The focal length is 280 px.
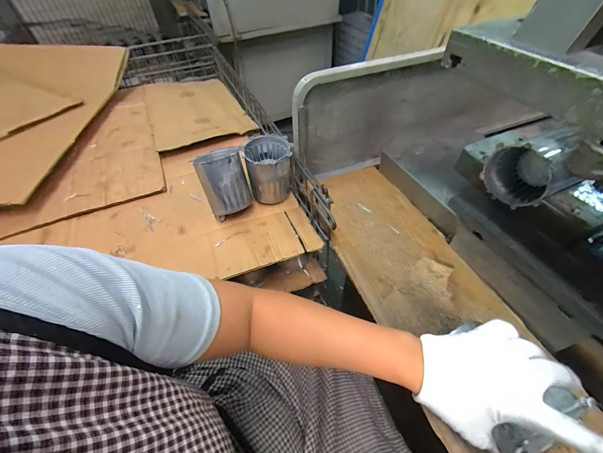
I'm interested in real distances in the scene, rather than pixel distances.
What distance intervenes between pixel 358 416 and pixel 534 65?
598mm

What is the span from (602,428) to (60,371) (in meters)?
0.557

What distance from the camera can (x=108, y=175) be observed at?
2.224 ft

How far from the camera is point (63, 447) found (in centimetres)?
14.5

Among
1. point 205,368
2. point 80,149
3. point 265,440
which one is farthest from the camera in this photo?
point 80,149

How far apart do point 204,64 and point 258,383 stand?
139.3 cm

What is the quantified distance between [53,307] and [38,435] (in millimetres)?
64

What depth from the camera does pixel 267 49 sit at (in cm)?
196.8

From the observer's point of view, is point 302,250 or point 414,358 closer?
point 414,358

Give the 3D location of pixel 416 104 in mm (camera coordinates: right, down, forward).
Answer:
(289, -306, 702)

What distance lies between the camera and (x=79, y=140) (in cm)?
76.3

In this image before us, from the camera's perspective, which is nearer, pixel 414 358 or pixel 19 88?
pixel 414 358

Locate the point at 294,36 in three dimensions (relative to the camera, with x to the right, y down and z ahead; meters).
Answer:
(-0.052, -1.372, 2.021)

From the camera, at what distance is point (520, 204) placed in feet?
1.401

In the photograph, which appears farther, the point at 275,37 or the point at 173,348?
the point at 275,37

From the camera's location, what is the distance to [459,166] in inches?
20.39

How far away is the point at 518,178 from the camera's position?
18.10 inches

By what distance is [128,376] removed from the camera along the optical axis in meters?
0.189

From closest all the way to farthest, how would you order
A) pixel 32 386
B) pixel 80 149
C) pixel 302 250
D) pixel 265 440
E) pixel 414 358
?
pixel 32 386
pixel 414 358
pixel 265 440
pixel 302 250
pixel 80 149

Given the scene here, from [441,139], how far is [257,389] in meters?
0.680

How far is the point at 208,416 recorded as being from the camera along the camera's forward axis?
0.789 feet

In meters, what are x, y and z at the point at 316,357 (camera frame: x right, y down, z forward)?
(0.017, 0.148, 0.317)

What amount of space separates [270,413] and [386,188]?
19.21 inches
